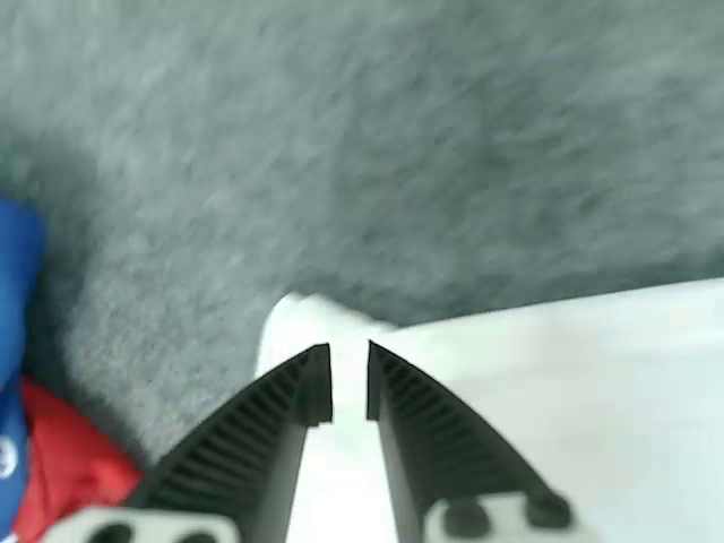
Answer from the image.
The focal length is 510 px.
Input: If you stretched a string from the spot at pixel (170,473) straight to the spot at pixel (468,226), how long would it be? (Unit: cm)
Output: approximately 12 centimeters
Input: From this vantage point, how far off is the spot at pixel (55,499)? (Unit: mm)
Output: approximately 161 millimeters
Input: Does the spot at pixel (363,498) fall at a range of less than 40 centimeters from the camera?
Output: yes
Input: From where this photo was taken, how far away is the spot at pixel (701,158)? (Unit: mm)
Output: approximately 160 millimeters
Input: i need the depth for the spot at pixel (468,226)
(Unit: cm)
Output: approximately 17 centimeters
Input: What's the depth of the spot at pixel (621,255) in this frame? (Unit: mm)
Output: approximately 164 millimeters
